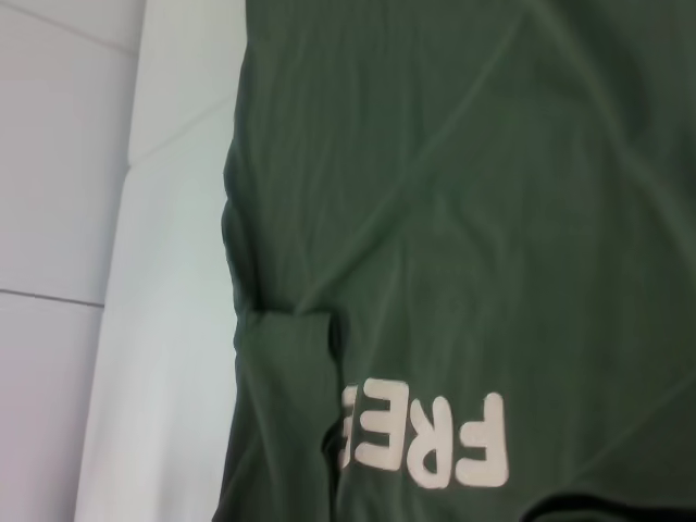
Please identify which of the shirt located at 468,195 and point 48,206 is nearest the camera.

the shirt located at 468,195

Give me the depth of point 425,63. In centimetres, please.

approx. 44.9 cm

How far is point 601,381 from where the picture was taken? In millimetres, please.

approx. 295 mm

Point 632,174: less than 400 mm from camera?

yes

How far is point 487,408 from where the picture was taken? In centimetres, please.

approx. 34.6 cm

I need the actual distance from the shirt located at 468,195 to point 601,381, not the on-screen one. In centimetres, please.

approx. 13.8 cm

